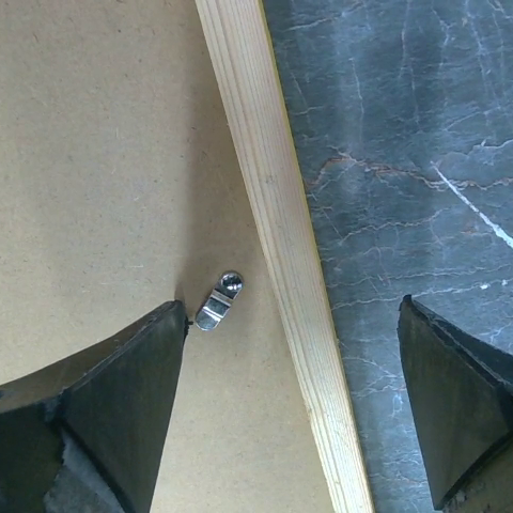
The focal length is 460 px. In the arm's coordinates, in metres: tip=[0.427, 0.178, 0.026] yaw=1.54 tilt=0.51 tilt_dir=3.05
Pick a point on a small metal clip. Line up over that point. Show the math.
Small metal clip: pixel (227, 289)
Spot straight below the gripper: (290, 302)
Gap right in the picture ≈ -0.021 m
Gap up in the picture ≈ 0.004 m
Picture right, in the arm's axes = (cos(yaw), sin(yaw)) = (cos(1.54), sin(1.54)) = (0.031, 1.000)
Picture up, in the arm's axes = (-sin(yaw), cos(yaw)) = (-1.000, 0.031)
Move = gap right × picture right + gap up × picture up = -0.021 × (0.031, 1.000) + 0.004 × (-1.000, 0.031) = (-0.005, -0.021) m
Goal = tip + move = (0.427, 0.178) + (-0.005, -0.021) = (0.422, 0.157) m
Length of the move = √((-0.005)² + (-0.021)²) = 0.022 m
Lined up before the move (within 0.02 m)? 0.022 ≥ 0.02, so no
